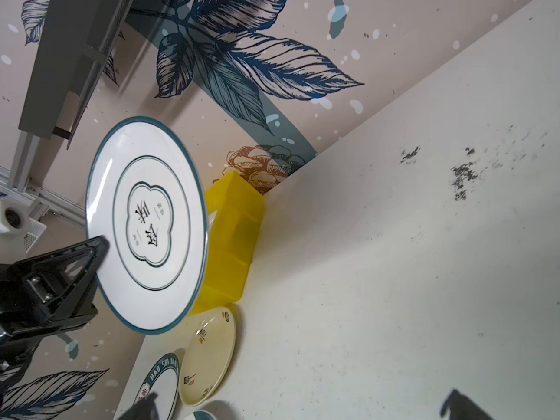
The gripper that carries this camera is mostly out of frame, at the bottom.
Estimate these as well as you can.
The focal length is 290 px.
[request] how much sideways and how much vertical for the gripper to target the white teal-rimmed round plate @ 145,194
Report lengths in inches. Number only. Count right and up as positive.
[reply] [-5.5, 0.2]
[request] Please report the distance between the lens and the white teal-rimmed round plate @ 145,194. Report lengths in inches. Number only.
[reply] 10.4
